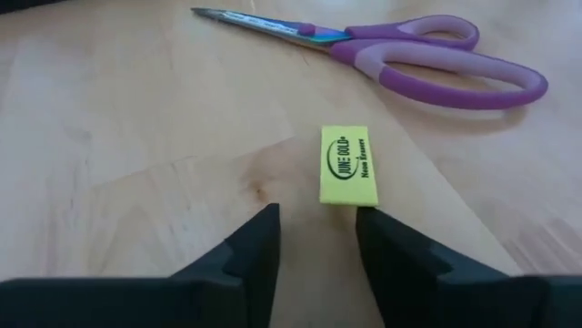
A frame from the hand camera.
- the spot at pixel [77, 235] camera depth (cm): 9.7
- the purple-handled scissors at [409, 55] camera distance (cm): 13.5
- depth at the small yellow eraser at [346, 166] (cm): 9.9
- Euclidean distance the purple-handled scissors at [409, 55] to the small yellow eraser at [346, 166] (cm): 7.2
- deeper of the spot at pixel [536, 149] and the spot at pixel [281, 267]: spot at pixel [536, 149]
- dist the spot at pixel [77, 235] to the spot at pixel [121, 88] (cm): 7.2
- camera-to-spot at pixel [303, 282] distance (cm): 8.6
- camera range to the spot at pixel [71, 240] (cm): 9.6
